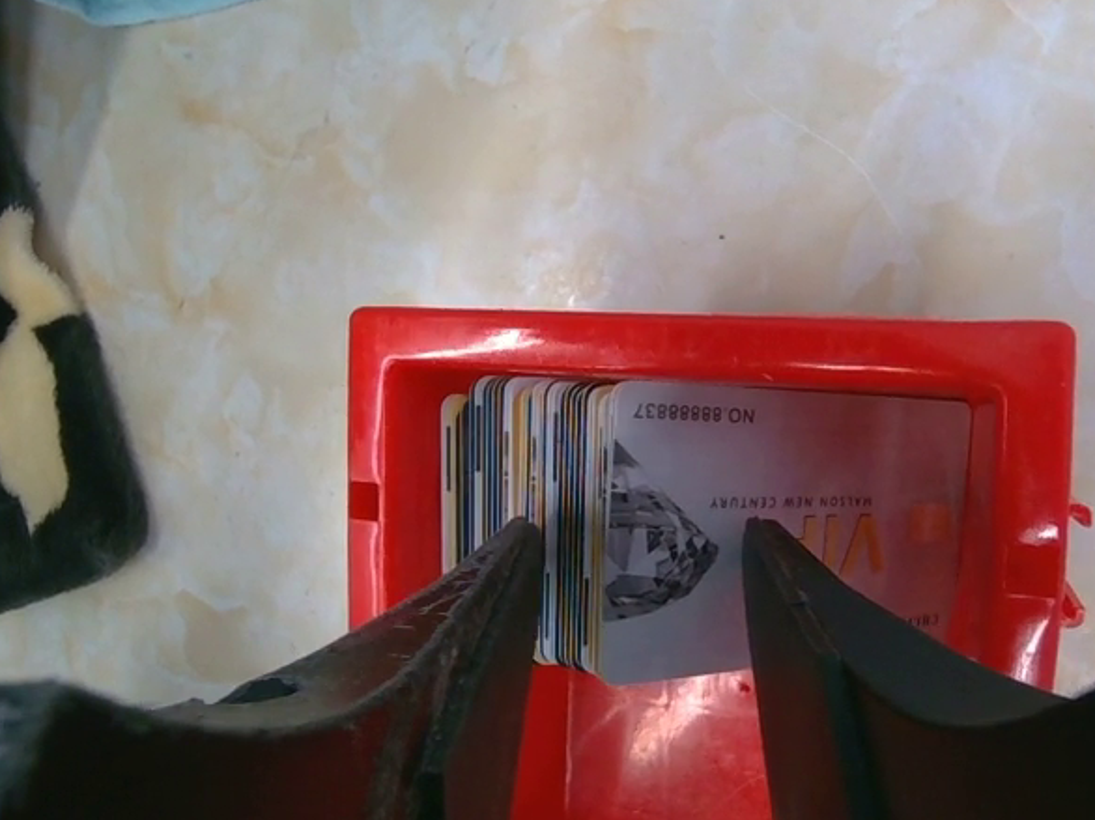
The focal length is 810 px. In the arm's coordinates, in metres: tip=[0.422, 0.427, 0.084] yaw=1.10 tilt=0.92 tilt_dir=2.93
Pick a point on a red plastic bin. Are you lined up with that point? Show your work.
Red plastic bin: at (707, 339)
Going straight down, the gripper lands at: (646, 533)
Error right in the picture ≈ 0.017 m
Error up in the picture ≈ 0.033 m
Picture right, in the arm's axes = (cos(yaw), sin(yaw)) = (cos(1.10), sin(1.10)) = (0.454, 0.891)
Picture up, in the arm's axes = (-sin(yaw), cos(yaw)) = (-0.891, 0.454)
Move = error right × picture right + error up × picture up = 0.017 × (0.454, 0.891) + 0.033 × (-0.891, 0.454) = (-0.022, 0.030) m
New position = tip + move = (0.422, 0.427) + (-0.022, 0.030) = (0.400, 0.457) m
Distance to move = √((-0.022)² + 0.030²) = 0.037 m
Lined up (within 0.02 m)? 0.037 ≥ 0.02, so no
